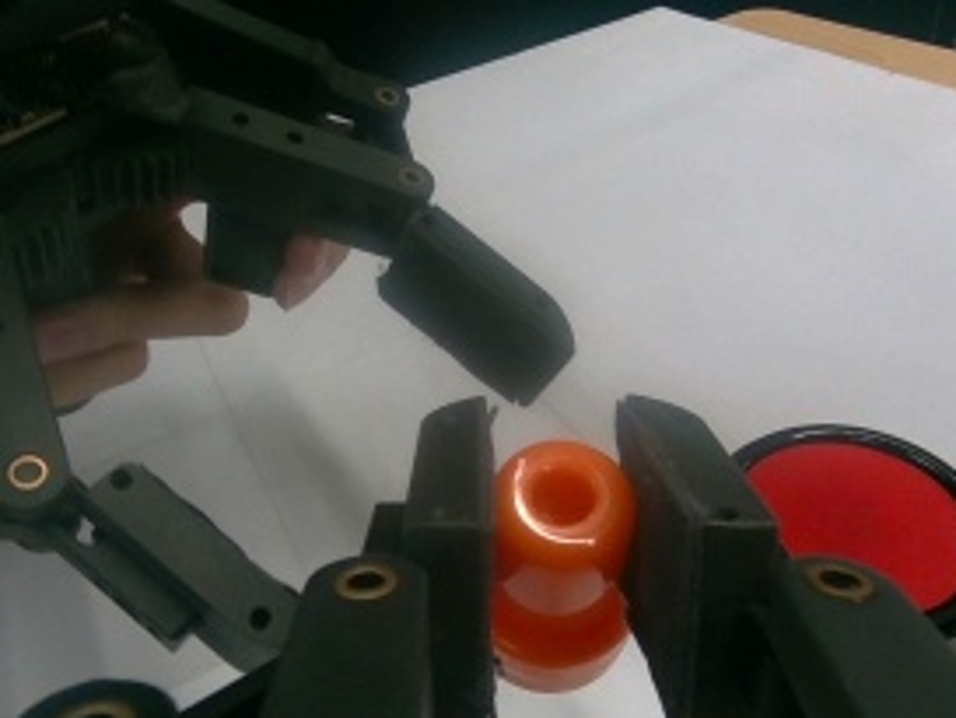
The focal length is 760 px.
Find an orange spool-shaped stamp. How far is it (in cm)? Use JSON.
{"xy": [565, 495], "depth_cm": 9.3}
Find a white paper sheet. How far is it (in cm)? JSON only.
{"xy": [838, 243], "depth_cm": 30.0}
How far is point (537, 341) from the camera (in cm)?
14.6
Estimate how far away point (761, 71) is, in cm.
43.5
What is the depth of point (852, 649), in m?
0.061
